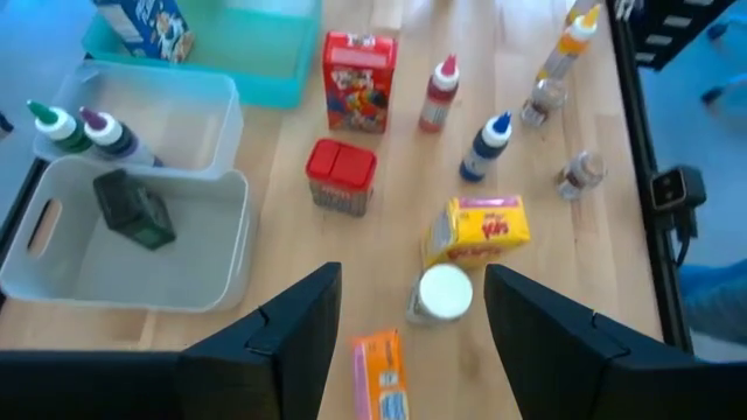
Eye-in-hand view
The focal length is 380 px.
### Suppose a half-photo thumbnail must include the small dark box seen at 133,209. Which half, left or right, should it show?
Left

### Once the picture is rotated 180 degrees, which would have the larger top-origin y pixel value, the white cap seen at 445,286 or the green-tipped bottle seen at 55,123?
The green-tipped bottle

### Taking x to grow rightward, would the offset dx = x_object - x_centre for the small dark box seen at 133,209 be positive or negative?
Negative

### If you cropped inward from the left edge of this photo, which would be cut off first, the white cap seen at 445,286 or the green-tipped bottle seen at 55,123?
The green-tipped bottle

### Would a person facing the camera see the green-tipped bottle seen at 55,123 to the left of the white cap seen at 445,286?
No

